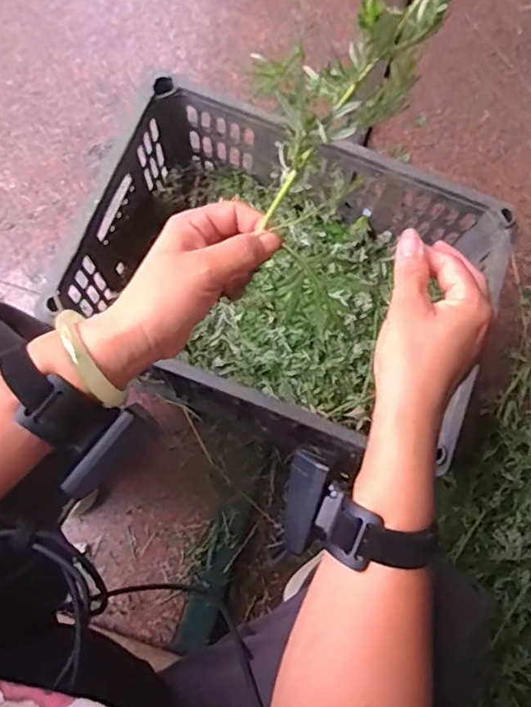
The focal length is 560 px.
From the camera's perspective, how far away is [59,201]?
0.85 metres

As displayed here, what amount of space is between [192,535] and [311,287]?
37.2 centimetres

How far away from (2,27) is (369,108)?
88.2 cm

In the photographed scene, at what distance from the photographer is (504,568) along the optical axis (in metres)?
0.72

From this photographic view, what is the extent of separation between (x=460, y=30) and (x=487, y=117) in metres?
0.16

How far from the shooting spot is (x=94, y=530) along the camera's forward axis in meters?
0.76

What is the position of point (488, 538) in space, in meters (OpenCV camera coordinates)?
(0.298, 0.248, 0.742)

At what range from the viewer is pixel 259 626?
42.1cm

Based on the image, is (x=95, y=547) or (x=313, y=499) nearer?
(x=313, y=499)

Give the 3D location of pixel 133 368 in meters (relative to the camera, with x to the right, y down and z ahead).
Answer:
(-0.079, 0.009, 0.338)

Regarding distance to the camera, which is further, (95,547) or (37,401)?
(95,547)

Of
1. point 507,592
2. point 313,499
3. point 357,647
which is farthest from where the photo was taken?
point 507,592

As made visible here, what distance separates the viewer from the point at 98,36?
0.91 m

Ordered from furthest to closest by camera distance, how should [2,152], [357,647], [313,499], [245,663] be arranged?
[2,152], [245,663], [313,499], [357,647]

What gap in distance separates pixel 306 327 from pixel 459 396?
0.20 m

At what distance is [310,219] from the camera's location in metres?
0.72

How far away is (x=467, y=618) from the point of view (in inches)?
13.63

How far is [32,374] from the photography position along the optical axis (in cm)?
31.9

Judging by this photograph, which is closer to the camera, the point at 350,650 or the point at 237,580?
the point at 350,650

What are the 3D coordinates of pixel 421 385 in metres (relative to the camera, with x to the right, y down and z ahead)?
(0.089, 0.019, 0.320)

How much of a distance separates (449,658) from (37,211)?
2.595 ft

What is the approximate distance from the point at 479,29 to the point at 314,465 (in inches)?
36.32

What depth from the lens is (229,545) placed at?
30.02 inches
